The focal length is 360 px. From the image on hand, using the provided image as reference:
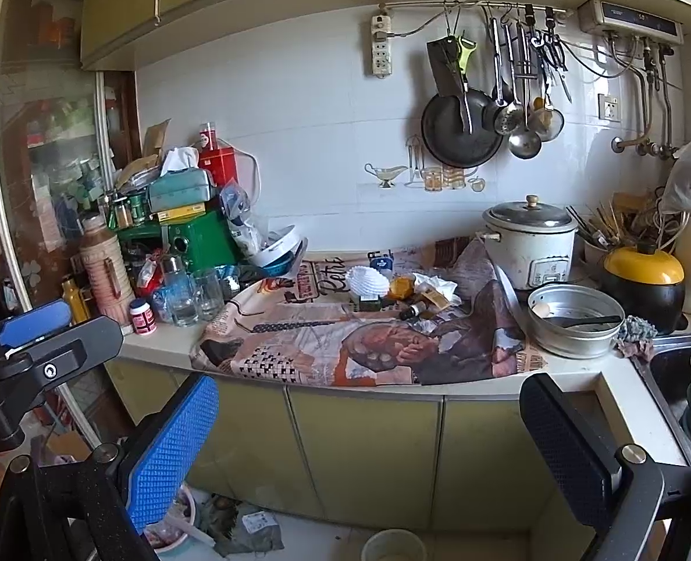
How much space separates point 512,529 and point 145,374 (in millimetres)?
1222

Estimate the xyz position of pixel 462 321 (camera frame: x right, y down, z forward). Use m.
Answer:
(0.267, 0.096, 0.791)

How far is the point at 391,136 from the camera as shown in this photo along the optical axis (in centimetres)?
101.9

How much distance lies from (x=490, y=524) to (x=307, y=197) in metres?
1.22

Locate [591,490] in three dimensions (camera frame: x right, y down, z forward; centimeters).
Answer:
(5.9, 5.2, 6.1)

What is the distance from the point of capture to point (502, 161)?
0.97 m

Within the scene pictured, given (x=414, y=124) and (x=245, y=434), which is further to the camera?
(x=414, y=124)

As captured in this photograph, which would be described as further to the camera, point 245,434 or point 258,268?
point 258,268

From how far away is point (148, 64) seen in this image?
105.9cm

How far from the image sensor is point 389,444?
2.510 feet

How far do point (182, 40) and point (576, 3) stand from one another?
123.7cm

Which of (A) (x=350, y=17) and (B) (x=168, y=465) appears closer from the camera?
(B) (x=168, y=465)

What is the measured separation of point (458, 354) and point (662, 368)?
0.47 meters

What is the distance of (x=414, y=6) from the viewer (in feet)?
2.65

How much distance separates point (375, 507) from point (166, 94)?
159.4cm

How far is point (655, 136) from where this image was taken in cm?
75.4

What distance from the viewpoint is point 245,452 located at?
0.93 meters

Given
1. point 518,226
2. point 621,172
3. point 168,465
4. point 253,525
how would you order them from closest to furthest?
point 168,465
point 518,226
point 621,172
point 253,525

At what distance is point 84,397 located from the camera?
1001 millimetres

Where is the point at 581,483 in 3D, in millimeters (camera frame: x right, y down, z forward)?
(59, 52, 66)

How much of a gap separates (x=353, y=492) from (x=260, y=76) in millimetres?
1312

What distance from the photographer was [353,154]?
3.503 feet

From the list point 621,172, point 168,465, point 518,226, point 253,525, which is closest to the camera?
point 168,465
